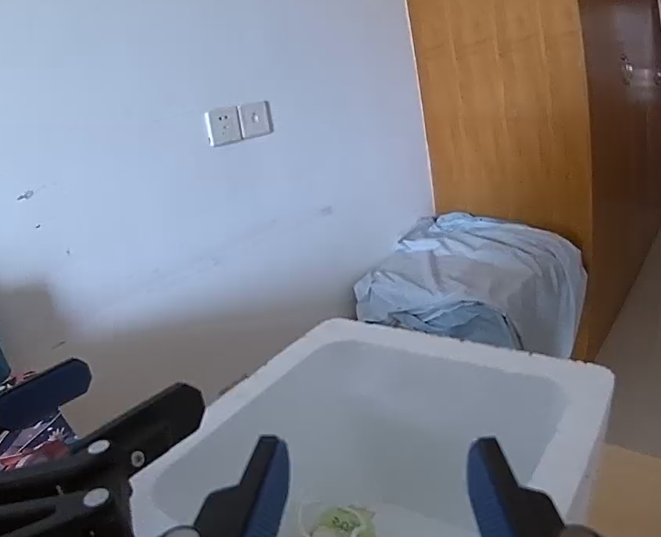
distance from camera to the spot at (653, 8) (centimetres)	228
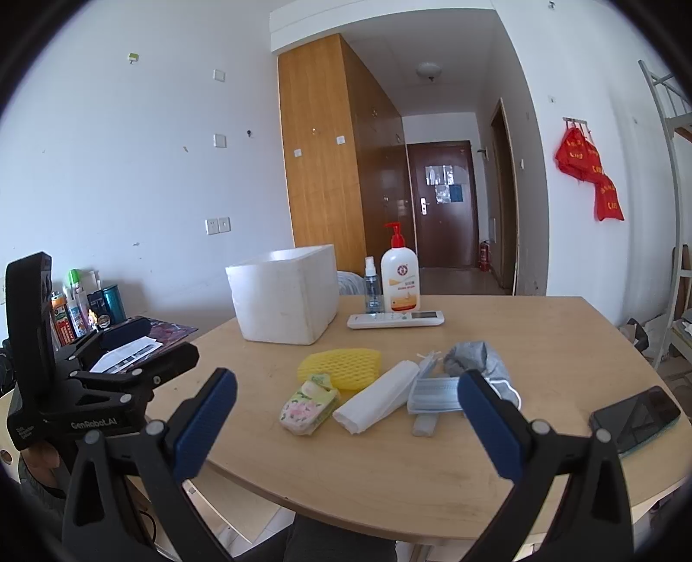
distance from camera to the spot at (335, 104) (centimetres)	158
